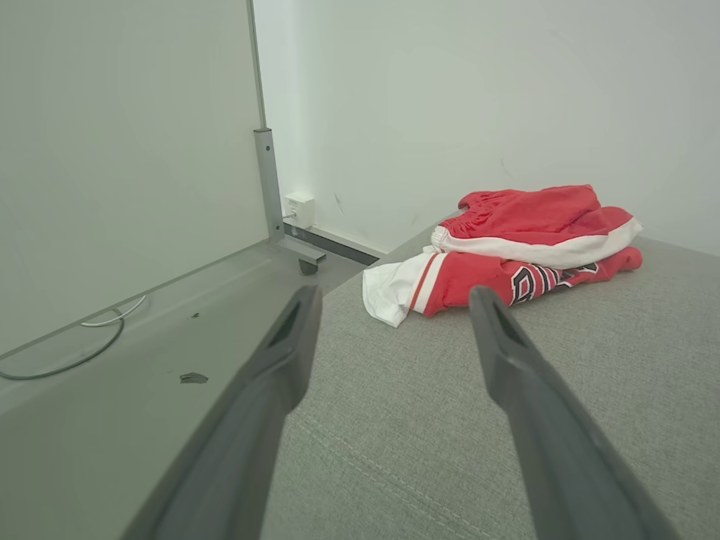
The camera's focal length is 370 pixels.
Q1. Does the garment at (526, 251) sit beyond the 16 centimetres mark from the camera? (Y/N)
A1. Y.

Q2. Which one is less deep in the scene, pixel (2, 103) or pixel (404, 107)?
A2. pixel (2, 103)

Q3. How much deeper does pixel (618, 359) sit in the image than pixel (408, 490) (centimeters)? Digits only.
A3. 4.8

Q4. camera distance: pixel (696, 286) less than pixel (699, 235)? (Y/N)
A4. Y.

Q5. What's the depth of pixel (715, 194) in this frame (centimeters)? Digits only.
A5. 53.9

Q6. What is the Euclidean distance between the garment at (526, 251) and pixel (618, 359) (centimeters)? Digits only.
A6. 11.4

